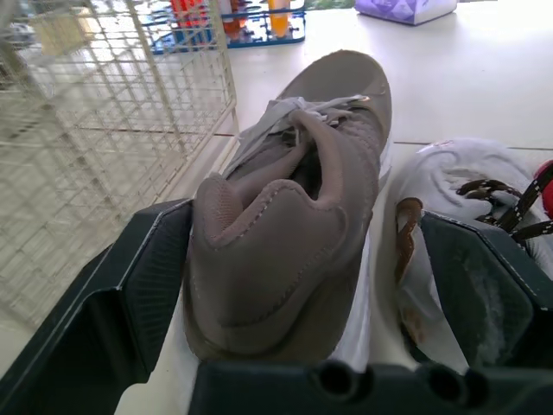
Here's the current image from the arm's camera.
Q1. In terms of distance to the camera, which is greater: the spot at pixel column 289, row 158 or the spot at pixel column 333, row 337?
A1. spot at pixel column 289, row 158

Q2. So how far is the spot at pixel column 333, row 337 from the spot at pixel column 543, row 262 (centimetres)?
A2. 10.7

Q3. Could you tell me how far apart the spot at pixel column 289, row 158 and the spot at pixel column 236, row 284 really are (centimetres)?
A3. 5.7

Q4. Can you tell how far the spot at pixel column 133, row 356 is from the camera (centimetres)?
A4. 6.6

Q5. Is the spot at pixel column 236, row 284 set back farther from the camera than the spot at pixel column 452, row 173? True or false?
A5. False

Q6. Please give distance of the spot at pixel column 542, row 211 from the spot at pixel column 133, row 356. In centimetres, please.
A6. 17.4

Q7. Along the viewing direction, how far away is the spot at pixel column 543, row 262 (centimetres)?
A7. 13.8

